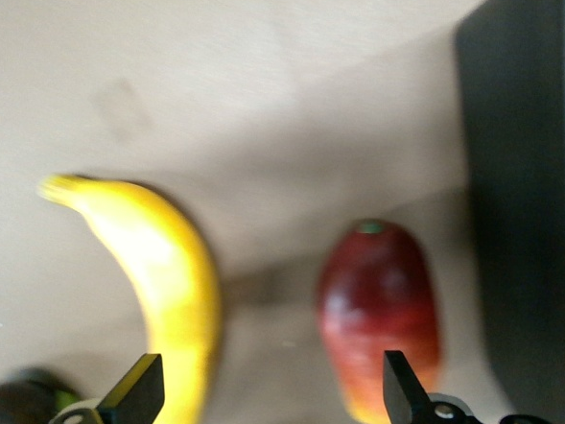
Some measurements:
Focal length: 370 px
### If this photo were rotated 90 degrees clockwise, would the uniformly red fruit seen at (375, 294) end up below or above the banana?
below

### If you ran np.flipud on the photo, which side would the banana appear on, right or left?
left

